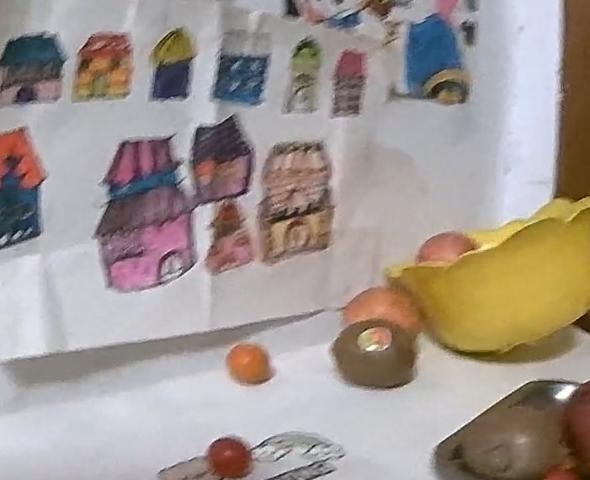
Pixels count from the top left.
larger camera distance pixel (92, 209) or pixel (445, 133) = Pixel (445, 133)
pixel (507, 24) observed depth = 70.4 cm
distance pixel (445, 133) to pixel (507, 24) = 18.2 cm
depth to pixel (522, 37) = 70.6 cm
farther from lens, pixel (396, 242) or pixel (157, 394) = Pixel (396, 242)
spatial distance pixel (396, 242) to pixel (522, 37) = 31.4 cm
